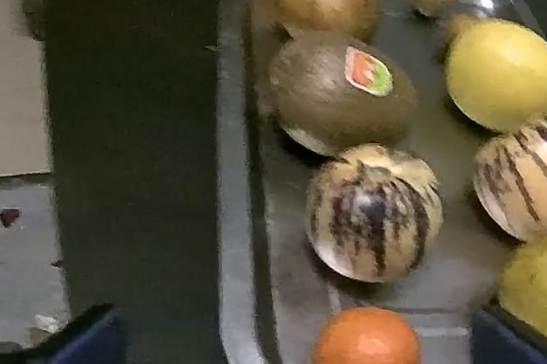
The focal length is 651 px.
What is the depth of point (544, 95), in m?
0.30
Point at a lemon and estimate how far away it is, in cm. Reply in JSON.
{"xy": [504, 75], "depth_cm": 29.9}
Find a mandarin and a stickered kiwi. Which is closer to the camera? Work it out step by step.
Mandarin: at (367, 354), depth ~ 19.2 cm
Stickered kiwi: at (341, 94), depth ~ 25.5 cm
Depths: 19.2 < 25.5
Closer to the camera: mandarin
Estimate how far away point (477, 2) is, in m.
0.42
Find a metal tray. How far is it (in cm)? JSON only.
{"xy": [240, 164], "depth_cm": 24.9}
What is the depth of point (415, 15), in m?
0.39
